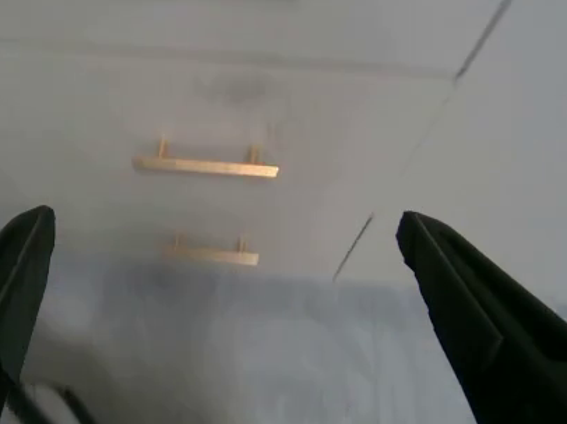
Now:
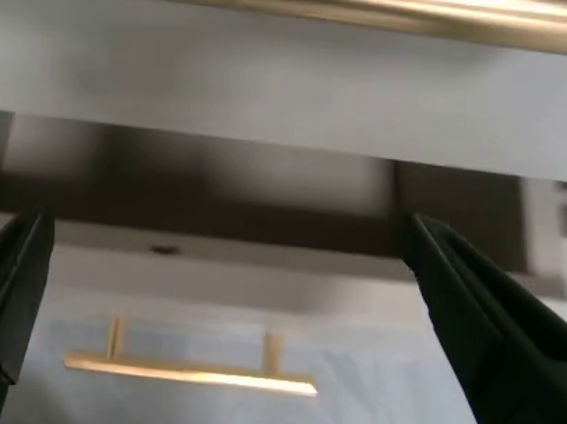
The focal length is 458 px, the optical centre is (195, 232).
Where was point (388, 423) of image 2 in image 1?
[389, 393]
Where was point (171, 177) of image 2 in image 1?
hidden
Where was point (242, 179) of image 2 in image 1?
hidden
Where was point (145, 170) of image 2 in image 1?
hidden
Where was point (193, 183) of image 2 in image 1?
hidden
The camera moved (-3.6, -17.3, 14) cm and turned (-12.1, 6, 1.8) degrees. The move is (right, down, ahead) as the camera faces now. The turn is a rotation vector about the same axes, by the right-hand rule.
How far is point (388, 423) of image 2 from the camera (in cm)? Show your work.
In image 1: (389, 393)
Lens distortion: small
Without the rotation = (389, 393) rotated by (12.1, -6, -1.8) degrees = (330, 282)
Disparity in y = 282 - 423 = -141 px
Pixels from centre = 282 - 232 = 50 px
Depth = (focal length * move down - pixels from centre * move ahead) / disparity = (458 * (-17.3) - 50 * 14) / (-141) = (-7923.4 - 700) / (-141) = -8623.4 / (-141) = 61.2 cm
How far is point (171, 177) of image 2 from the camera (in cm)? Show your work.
In image 1: hidden, so can't triangulate
Depth ≈ 34.0 cm
